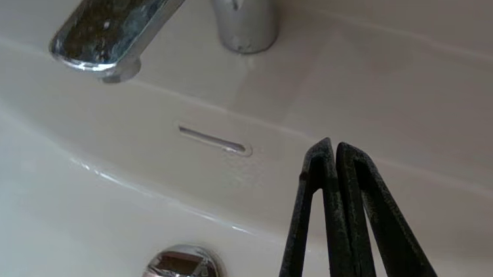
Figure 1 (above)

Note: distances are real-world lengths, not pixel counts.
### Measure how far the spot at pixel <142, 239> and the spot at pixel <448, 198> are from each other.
roughly 26.8 centimeters

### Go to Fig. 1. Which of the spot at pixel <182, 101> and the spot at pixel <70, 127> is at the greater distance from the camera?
the spot at pixel <70, 127>

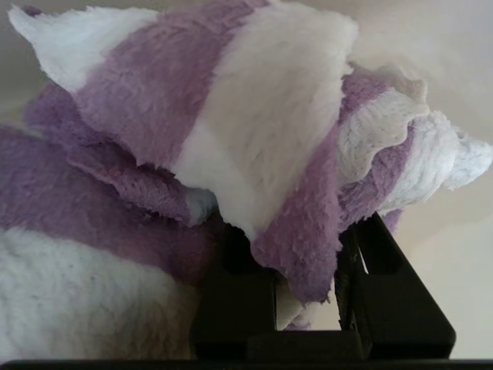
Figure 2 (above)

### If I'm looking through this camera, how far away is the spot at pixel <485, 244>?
roughly 17.6 centimeters

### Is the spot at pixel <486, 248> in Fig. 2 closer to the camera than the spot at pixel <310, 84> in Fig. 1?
yes

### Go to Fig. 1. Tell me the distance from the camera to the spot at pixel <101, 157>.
roughly 41.8 centimeters

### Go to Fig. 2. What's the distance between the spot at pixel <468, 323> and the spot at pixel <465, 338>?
roughly 0.9 centimeters

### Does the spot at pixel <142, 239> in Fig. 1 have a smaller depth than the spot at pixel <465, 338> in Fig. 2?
no

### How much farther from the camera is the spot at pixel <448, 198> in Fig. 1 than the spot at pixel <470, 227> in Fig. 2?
8.4 centimeters

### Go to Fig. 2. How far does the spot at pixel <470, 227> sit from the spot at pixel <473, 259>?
roughly 1.8 centimeters

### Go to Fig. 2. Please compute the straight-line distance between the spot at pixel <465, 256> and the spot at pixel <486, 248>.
roughly 1.2 centimeters

